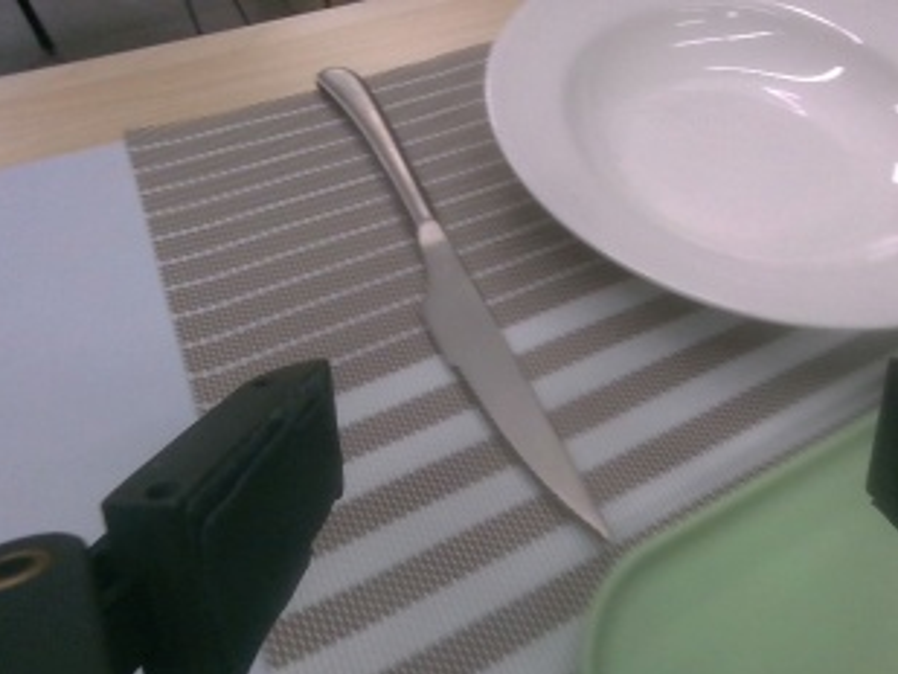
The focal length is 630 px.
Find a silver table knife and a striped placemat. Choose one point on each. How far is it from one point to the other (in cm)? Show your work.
Silver table knife: pixel (469, 323), depth: about 21.0 cm
Striped placemat: pixel (286, 245), depth: about 22.6 cm
Offset in the image plane: about 7.4 cm
Depth offset = 22.6 - 21.0 = 1.6 cm
Total distance = sqrt(offset in the image plane^2 + depth offset^2) = sqrt(7.4^2 + 1.6^2) = 7.6 cm
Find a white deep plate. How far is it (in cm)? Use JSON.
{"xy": [774, 149], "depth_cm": 26.5}
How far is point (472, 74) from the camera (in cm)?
28.5
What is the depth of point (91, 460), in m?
0.178
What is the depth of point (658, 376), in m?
0.206
